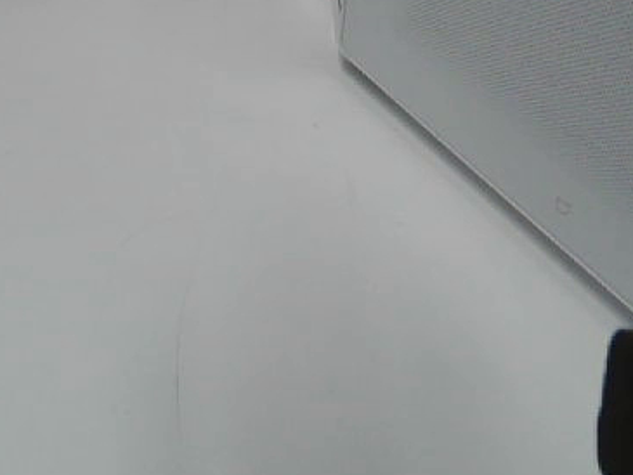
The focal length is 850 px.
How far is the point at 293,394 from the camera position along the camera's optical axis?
0.395 metres

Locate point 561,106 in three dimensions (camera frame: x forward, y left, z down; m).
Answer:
(0.401, -0.112, -0.061)

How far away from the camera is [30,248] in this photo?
43.9 centimetres

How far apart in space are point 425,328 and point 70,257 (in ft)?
0.599

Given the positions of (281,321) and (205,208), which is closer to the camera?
(281,321)

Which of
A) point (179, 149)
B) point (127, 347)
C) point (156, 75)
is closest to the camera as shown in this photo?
point (127, 347)

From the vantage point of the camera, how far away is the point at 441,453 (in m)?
0.381

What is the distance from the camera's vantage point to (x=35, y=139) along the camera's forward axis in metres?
0.488

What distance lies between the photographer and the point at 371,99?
1.714 feet

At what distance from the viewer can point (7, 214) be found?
17.79 inches

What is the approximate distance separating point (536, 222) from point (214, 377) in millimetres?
189

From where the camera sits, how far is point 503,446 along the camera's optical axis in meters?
0.385

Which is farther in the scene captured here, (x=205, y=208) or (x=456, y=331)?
(x=205, y=208)

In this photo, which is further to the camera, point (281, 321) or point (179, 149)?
point (179, 149)

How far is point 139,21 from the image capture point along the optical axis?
0.562m

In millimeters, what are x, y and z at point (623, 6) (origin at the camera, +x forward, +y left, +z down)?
(347, -122, -92)

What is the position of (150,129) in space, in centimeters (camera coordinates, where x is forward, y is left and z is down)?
(49.8, 9.8, -6.4)

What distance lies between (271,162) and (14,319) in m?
0.165

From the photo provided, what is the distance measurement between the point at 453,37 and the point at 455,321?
0.473 feet

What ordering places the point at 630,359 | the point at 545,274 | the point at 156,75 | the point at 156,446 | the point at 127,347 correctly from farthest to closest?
the point at 156,75 > the point at 545,274 > the point at 127,347 > the point at 156,446 > the point at 630,359

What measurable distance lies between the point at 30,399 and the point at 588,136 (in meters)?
0.278

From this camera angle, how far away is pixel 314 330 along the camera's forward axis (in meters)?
0.417

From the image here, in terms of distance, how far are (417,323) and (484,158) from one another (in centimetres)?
10.6
